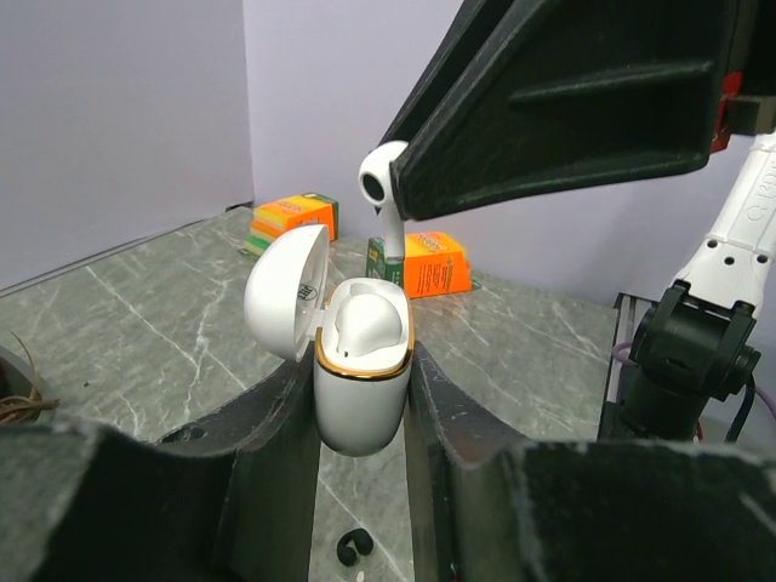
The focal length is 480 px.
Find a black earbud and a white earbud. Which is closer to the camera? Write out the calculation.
Black earbud: pixel (359, 538), depth ≈ 34.6 cm
White earbud: pixel (367, 321), depth ≈ 10.6 cm
Comparison: 10.6 < 34.6
Closer: white earbud
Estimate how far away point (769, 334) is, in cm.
64.3
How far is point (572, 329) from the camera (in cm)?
62.8
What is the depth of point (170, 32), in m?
0.718
